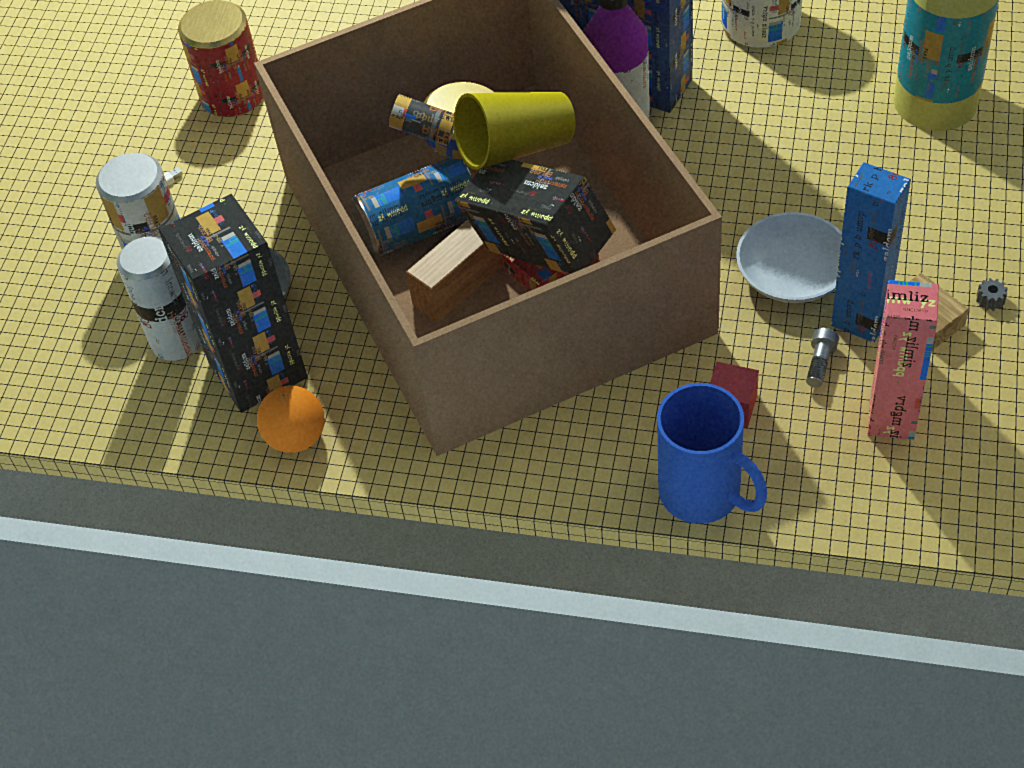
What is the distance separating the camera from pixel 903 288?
4.700 ft

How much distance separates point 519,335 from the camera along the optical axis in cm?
150.2

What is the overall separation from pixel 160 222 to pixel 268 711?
0.502 m

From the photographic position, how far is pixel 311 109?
174.0 centimetres

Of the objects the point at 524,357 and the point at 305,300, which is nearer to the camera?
the point at 524,357

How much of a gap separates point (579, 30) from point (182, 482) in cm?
58.2

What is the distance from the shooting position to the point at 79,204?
1812 millimetres

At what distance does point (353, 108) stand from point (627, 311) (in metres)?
0.411

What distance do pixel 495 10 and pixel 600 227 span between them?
0.310 m

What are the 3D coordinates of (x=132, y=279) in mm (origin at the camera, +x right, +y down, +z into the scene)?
(-352, -97, 1571)

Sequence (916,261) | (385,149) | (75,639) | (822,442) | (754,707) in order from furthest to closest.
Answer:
(385,149), (916,261), (822,442), (75,639), (754,707)

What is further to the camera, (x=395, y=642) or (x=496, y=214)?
(x=496, y=214)

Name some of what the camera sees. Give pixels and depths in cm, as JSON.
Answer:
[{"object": "box", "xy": [536, 215], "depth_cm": 154.5}, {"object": "bowl", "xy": [790, 256], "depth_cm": 168.6}]

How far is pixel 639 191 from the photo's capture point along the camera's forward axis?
1.671 meters

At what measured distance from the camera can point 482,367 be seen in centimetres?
151.3

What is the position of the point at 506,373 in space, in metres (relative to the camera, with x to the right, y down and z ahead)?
(-0.005, -0.010, 1.536)

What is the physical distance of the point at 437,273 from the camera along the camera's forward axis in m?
1.641

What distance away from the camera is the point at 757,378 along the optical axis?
5.139 ft
